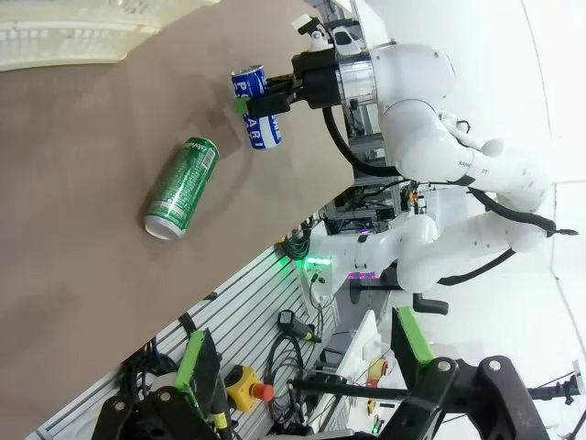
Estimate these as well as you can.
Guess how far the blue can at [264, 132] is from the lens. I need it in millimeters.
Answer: about 530 millimeters
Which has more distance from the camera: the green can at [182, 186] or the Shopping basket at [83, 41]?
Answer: the green can
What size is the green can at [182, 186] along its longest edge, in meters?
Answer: about 0.140 meters
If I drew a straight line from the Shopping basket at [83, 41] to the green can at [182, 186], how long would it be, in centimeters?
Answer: about 20.6 centimeters
